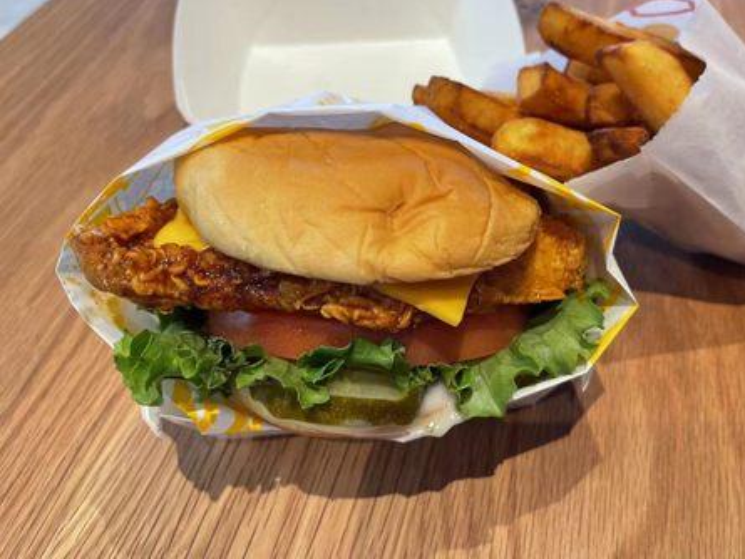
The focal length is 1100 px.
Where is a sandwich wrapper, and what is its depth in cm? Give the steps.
Location: (359, 119)
Endpoints: (57, 265), (610, 255)
Apparent size = √((610 - 57)² + (265 - 255)²) = 553 px
Actual size ≈ 15.9 cm
Distance from the camera = focal length · actual size / apparent size = 1100 · 15.9 / 553 = 31.6 cm
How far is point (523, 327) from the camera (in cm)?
32.6
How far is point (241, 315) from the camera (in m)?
0.31
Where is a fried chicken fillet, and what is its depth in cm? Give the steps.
Location: (292, 293)
Endpoints: (81, 263), (583, 283)
Apparent size = √((583 - 81)² + (283 - 263)²) = 502 px
Actual size ≈ 13.6 cm
Distance from the camera = focal length · actual size / apparent size = 1100 · 13.6 / 502 = 29.8 cm
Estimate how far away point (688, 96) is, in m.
0.33
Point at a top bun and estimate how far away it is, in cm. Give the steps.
Location: (355, 205)
Endpoints: (178, 188), (536, 221)
Apparent size = √((536 - 178)² + (221 - 188)²) = 360 px
Actual size ≈ 9.6 cm
Distance from the camera = focal length · actual size / apparent size = 1100 · 9.6 / 360 = 29.3 cm
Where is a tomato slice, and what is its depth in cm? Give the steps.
Location: (339, 333)
Endpoints: (208, 330), (516, 333)
Apparent size = √((516 - 208)² + (333 - 330)²) = 308 px
Actual size ≈ 8.6 cm
Distance from the camera = focal length · actual size / apparent size = 1100 · 8.6 / 308 = 30.7 cm
